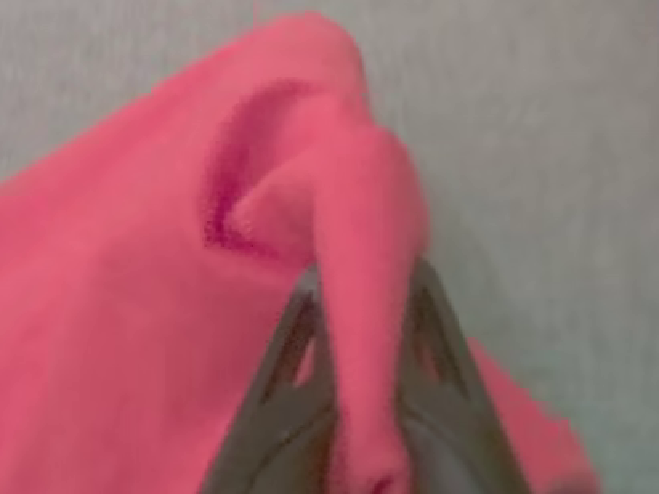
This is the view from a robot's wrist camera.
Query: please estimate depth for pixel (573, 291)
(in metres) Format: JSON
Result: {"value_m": 0.198}
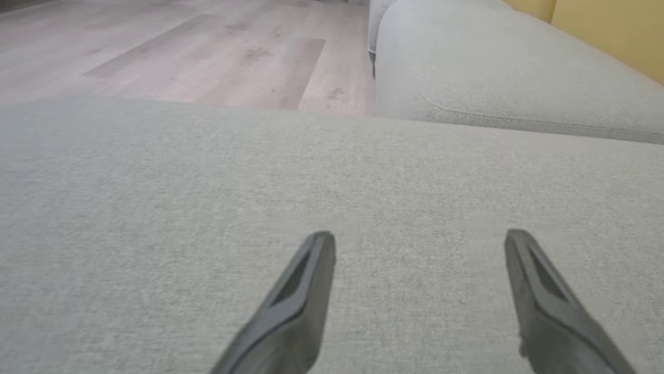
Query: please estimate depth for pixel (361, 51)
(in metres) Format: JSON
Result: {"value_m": 2.198}
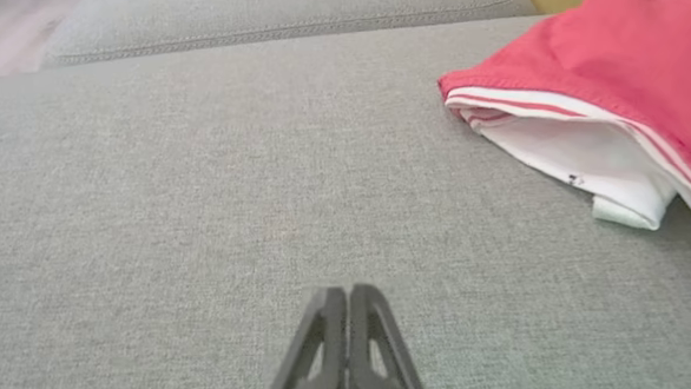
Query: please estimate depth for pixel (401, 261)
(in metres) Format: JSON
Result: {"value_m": 0.212}
